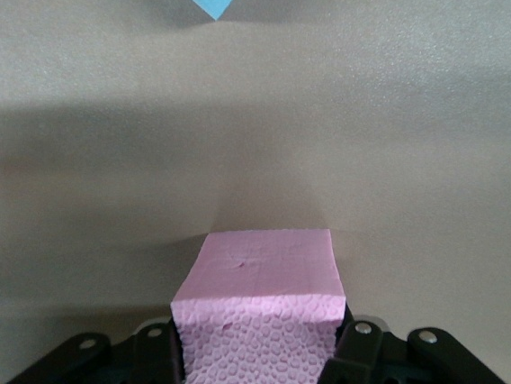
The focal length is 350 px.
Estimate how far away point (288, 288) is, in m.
0.118
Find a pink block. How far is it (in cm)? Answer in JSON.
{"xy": [258, 305], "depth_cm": 11.3}
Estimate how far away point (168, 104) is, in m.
0.159
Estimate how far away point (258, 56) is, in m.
0.155
